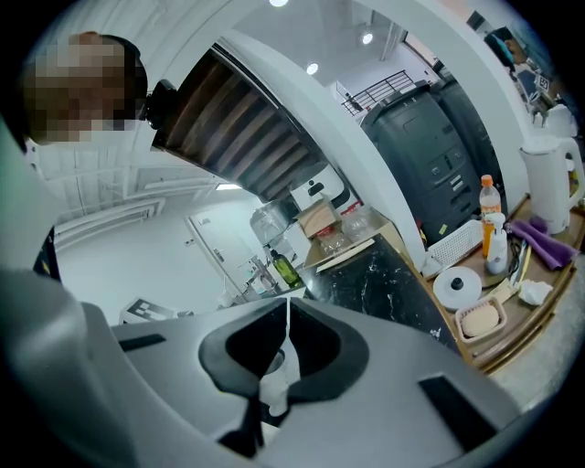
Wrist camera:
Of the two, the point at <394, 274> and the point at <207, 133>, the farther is the point at <207, 133>.
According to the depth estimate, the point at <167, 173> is 1.7m from the camera.
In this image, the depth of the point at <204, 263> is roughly 2.3m.
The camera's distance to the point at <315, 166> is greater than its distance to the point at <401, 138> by 0.8m.
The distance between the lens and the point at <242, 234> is 3.5m.
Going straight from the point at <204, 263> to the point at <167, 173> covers 1.7m.
